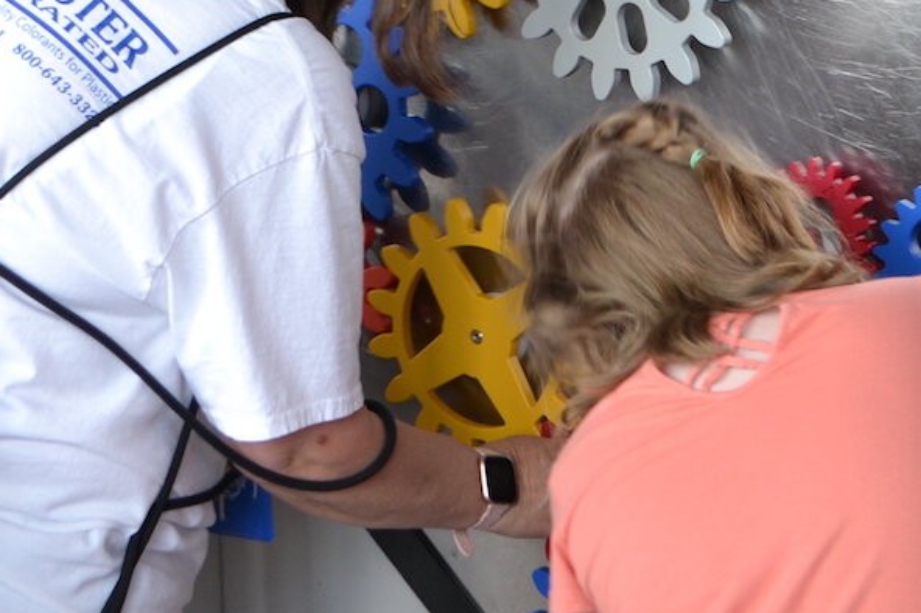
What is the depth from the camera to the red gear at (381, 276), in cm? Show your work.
Edge pixels: (375, 219), (374, 337)
Actual size parallel to the image plane ≈ 11.1 cm
Apparent size = sqrt((375 - 374)^2 + (337 - 219)^2) = 118 px
Focal length ≈ 2100 px
Depth = focal length * actual size / apparent size = 2100 * 11.1 / 118 = 197.5 cm
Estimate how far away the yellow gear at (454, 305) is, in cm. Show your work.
Edge pixels: (461, 198), (463, 441)
Actual size parallel to the image plane ≈ 22.3 cm
Apparent size = sqrt((463 - 461)^2 + (441 - 198)^2) = 243 px
Depth = focal length * actual size / apparent size = 2100 * 22.3 / 243 = 192.7 cm
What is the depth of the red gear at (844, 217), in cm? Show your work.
Edge pixels: (797, 161), (877, 269)
Actual size parallel to the image plane ≈ 11.0 cm
Apparent size = sqrt((877 - 797)^2 + (269 - 161)^2) = 134 px
Depth = focal length * actual size / apparent size = 2100 * 11.0 / 134 = 172.4 cm
